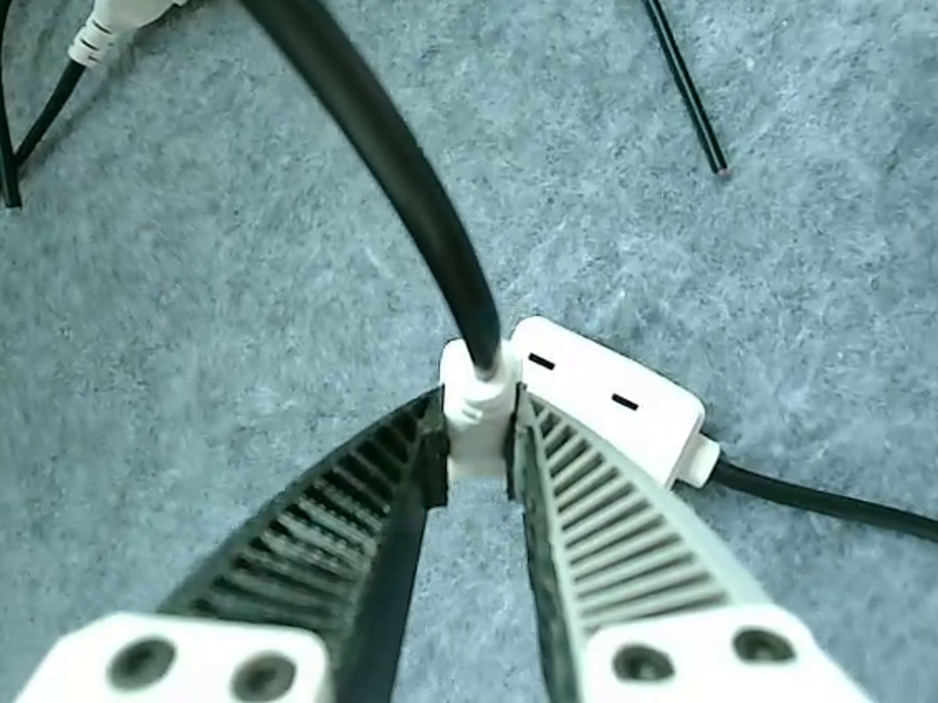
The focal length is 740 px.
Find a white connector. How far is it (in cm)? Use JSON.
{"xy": [622, 401], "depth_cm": 17.4}
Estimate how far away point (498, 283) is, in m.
0.204
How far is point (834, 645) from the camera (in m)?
0.176
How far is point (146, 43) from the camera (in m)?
0.241
